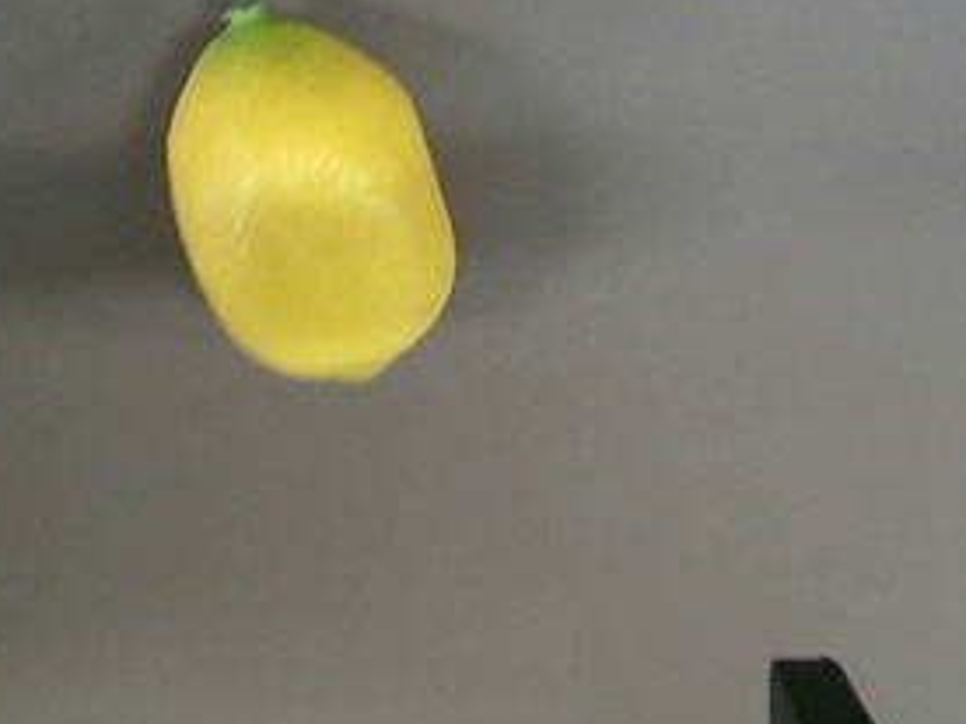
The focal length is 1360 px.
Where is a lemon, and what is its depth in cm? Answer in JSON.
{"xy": [309, 194], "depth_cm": 29.5}
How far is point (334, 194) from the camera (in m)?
0.296
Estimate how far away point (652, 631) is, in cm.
40.4
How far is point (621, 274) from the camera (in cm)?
36.0
